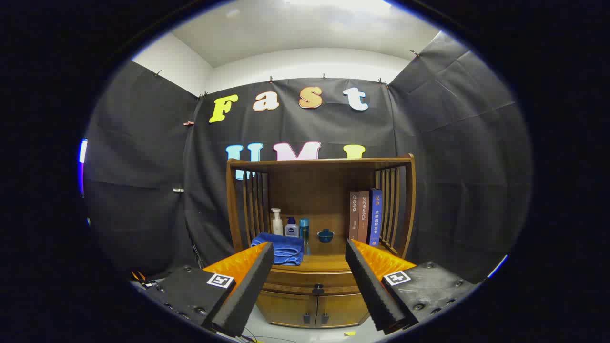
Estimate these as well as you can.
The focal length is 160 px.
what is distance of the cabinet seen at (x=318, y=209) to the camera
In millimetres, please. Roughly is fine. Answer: 743 millimeters
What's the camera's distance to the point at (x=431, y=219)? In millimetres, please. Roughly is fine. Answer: 719 millimeters
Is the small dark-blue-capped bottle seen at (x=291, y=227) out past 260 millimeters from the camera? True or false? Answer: True
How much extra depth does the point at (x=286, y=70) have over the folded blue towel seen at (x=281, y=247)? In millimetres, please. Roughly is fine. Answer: 835 millimeters
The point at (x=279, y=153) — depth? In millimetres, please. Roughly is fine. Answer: 1145 millimeters
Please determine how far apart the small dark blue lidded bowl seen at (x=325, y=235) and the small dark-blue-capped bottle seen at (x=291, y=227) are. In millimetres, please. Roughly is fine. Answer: 150 millimeters
